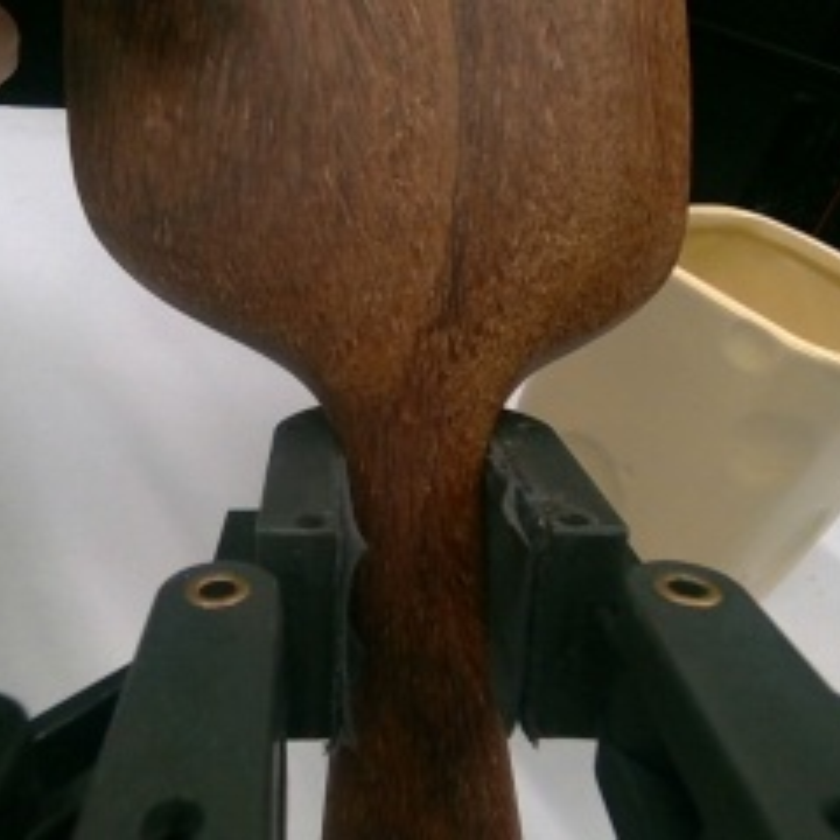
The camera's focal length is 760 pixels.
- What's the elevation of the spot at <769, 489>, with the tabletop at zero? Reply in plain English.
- Its height is 74 mm.
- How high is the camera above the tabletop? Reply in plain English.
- It's 173 mm up.
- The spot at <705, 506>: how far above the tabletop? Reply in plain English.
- Its height is 63 mm.
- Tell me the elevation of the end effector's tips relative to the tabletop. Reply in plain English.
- I'd estimate 104 mm.
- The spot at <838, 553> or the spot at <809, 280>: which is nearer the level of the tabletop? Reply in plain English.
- The spot at <838, 553> is lower.
